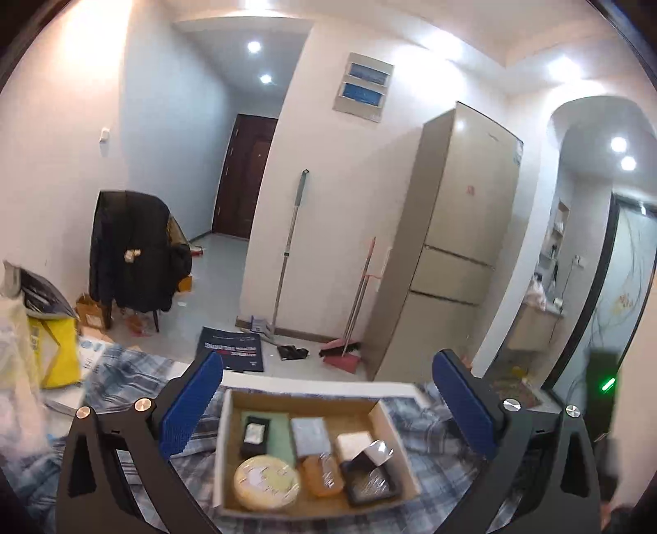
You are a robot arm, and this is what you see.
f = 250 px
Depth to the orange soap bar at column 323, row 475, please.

9.5 inches

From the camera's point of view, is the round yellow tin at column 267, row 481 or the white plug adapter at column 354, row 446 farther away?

the white plug adapter

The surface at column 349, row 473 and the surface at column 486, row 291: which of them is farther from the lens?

the surface at column 486, row 291

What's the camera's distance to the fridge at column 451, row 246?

47.1 inches

